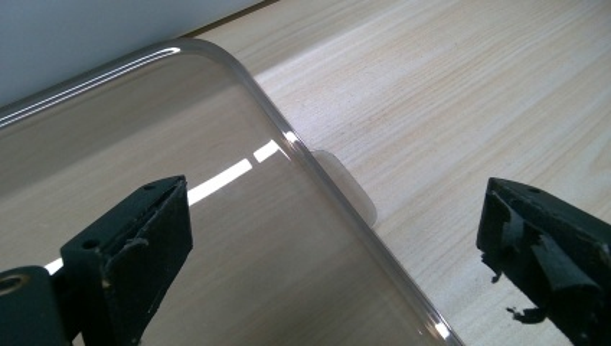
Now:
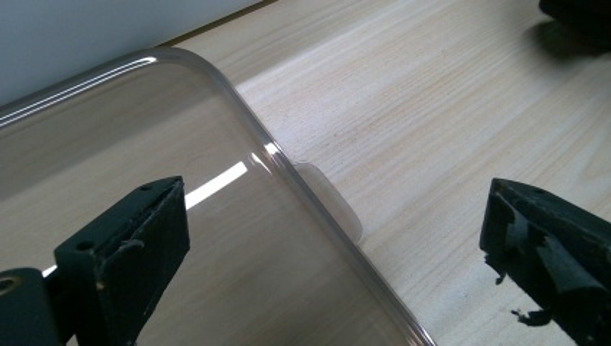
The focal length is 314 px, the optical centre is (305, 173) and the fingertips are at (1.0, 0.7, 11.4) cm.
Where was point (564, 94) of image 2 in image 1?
[576, 87]
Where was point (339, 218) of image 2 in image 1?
[355, 203]
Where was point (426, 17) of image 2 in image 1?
[440, 10]
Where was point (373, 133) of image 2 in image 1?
[388, 123]
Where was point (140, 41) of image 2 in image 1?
[163, 32]
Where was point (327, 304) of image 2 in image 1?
[343, 283]
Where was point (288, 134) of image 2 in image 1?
[306, 123]
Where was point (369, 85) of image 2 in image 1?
[383, 77]
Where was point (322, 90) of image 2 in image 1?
[337, 81]
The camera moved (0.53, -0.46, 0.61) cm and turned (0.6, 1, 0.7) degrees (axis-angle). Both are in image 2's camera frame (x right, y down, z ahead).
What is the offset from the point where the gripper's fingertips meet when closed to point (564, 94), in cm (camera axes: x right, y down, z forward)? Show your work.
In image 1: (576, 87)
Lens distortion: small
With the camera's turn undone = (576, 87) rotated by (-0.6, -1, -0.7) degrees = (565, 89)
Disparity in y = 89 − 94 = -5 px, too small to triangulate
Depth ≈ 17.7 cm
Right of the camera ≈ 14.8 cm
Down from the camera ≈ -4.5 cm
Offset = (right, down, depth) − fingertips = (14.8, -4.5, 17.7) − (1.0, 0.7, 11.4) = (13.8, -5.2, 6.3) cm
Between the fingers? no
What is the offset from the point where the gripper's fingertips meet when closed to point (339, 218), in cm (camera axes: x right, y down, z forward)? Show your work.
In image 1: (355, 203)
Lens distortion: small
With the camera's turn undone = (355, 203) rotated by (-0.6, -1, -0.7) degrees = (350, 206)
Disparity in y = 206 − 218 = -12 px
Pixels from centre = 206 − 173 = 33 px
Depth = (focal length × move down − pixels from centre × move ahead) / disparity = (314 × (-0.46) − 33 × 0.61) / (-12) = (-144.44 − 20.13) / (-12) = -164.57 / (-12) = 13.7 cm
Right of the camera = (x − centre x) × depth / focal length = (339 − 305) × 13.7 / 314 = 1.5 cm
Down from the camera = (y − centre y) × depth / focal length = (218 − 173) × 13.7 / 314 = 2.0 cm
Offset = (right, down, depth) − fingertips = (1.5, 2.0, 13.7) − (1.0, 0.7, 11.4) = (0.5, 1.3, 2.3) cm
Between the fingers? no
